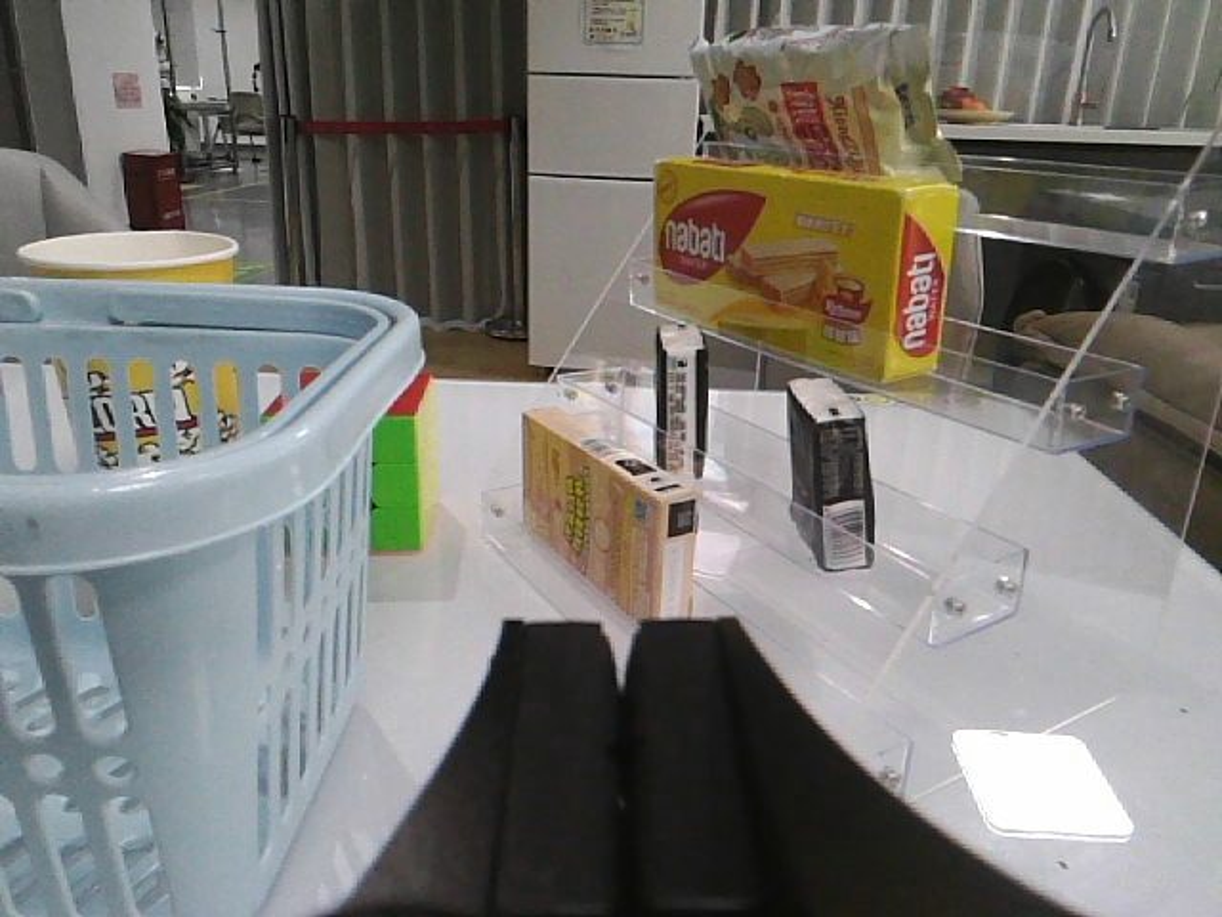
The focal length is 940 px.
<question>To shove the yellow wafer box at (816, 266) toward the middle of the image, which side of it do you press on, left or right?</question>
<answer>right</answer>
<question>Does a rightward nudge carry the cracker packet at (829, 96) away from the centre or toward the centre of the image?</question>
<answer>away from the centre</answer>
